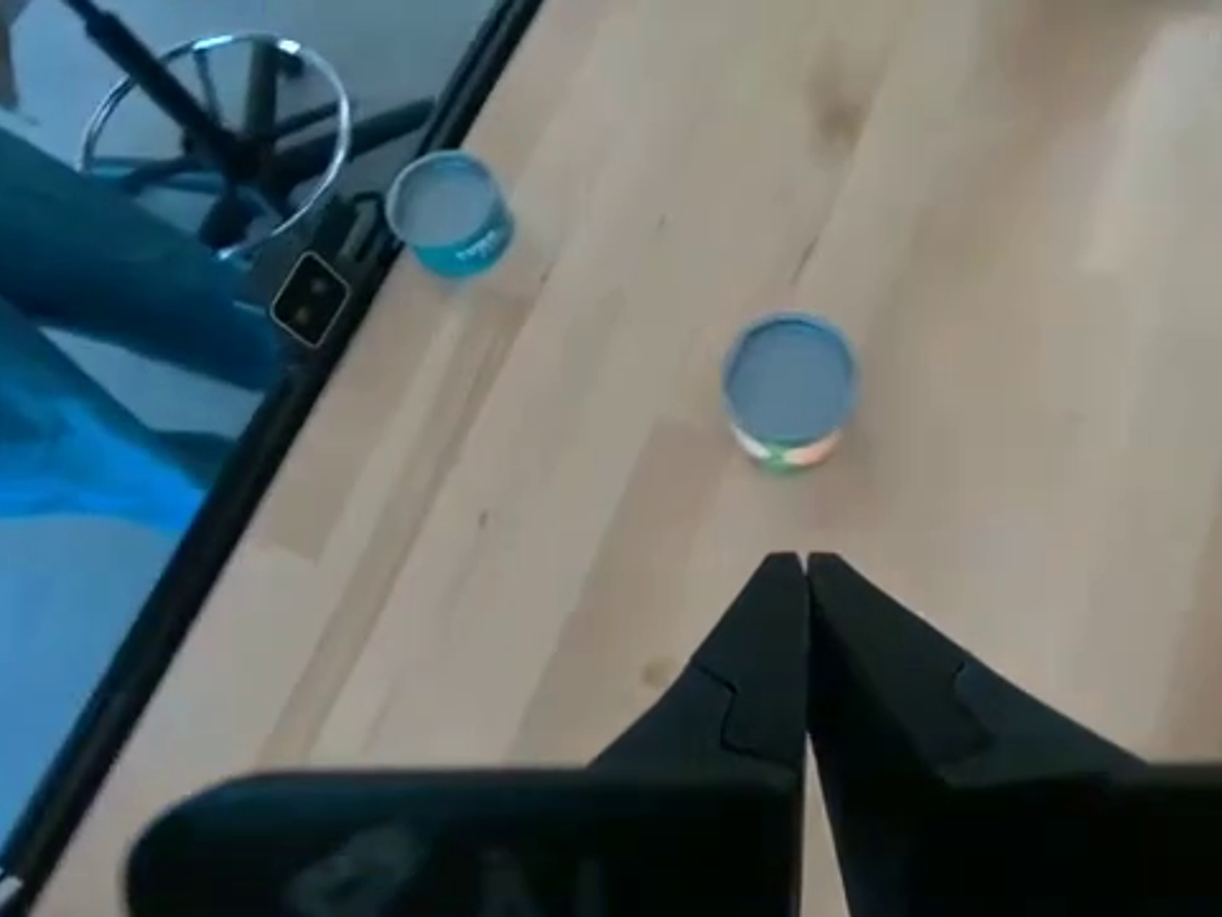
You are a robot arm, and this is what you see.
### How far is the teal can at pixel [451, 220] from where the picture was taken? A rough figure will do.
Around 47 cm

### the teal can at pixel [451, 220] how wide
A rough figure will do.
Around 7 cm

